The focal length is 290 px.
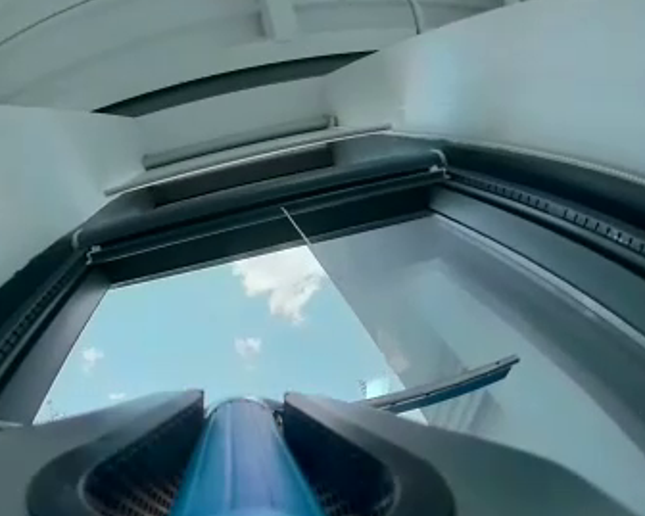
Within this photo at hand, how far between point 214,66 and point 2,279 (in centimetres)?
111.7

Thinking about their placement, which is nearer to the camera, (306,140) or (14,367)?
(14,367)

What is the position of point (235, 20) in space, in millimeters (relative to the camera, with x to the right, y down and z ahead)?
(-348, -1125, 1085)

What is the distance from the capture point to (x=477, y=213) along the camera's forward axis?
0.47 meters

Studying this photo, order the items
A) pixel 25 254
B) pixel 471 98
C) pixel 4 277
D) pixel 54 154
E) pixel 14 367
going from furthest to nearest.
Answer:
pixel 471 98 → pixel 54 154 → pixel 25 254 → pixel 4 277 → pixel 14 367

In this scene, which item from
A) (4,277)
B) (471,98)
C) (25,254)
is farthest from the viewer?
(471,98)

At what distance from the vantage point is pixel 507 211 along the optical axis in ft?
1.33

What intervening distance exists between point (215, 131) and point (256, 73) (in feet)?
1.09

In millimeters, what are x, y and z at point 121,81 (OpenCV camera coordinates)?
(-773, -734, 872)

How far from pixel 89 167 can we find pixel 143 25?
3.395 feet

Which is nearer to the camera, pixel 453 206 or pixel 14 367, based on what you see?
pixel 14 367

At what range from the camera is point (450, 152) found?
543mm

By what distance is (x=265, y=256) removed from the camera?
1.667 feet

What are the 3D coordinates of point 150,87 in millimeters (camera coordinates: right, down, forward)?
(-659, -706, 925)

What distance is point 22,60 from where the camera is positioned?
754 mm

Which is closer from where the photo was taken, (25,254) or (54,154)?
(25,254)

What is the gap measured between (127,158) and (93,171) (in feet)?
0.92

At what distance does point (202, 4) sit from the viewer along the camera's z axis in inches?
39.44

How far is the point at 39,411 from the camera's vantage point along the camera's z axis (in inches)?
7.68

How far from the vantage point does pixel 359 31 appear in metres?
1.12

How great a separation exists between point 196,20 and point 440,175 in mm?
1321

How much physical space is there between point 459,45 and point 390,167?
0.27 m

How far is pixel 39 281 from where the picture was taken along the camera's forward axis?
10.97 inches
